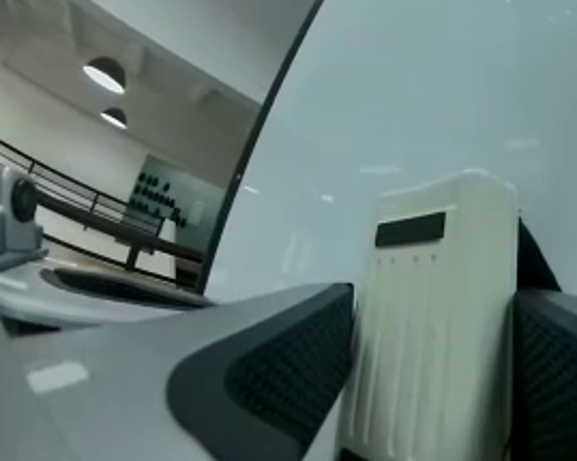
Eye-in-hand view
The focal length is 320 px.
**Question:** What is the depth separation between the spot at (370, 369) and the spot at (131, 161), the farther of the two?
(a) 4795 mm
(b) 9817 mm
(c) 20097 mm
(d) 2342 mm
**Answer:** (a)

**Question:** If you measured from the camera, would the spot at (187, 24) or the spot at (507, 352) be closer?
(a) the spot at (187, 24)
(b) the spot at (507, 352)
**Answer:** (b)

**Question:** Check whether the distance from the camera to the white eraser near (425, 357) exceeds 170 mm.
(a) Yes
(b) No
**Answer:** (b)

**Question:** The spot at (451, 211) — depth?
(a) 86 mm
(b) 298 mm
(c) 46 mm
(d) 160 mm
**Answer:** (a)

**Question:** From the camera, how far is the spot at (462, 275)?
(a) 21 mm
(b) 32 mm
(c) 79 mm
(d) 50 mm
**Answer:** (c)

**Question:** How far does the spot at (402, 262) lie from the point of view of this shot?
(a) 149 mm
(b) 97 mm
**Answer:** (b)

